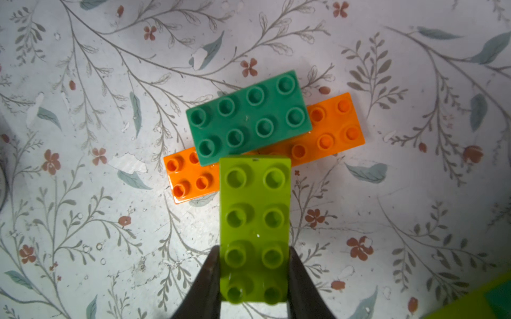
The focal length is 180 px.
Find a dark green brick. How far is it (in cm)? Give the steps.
Location: (249, 116)
Edge pixels: (192, 137), (303, 100)
Span in pixels = √((303 - 192)² + (137 - 100)²) = 117 px
Actual span ≈ 6.7 cm
Depth = focal length · actual span / span in pixels = 180 · 6.7 / 117 = 10.3 cm
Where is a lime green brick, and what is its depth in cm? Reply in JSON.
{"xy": [254, 210], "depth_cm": 8.2}
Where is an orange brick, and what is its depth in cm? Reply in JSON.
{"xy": [331, 132], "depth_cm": 11.3}
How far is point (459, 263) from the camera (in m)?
0.119
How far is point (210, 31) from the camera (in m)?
0.141
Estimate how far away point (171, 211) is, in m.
0.142
